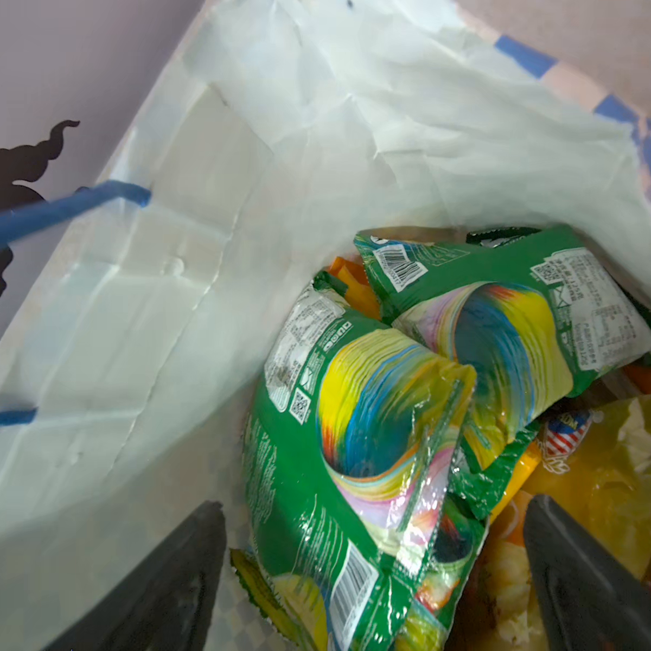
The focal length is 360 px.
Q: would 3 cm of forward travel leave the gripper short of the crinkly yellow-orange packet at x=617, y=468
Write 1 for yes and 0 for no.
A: 1
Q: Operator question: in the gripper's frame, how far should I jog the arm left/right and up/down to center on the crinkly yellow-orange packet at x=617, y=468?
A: Right 9.9 cm; down 3.3 cm
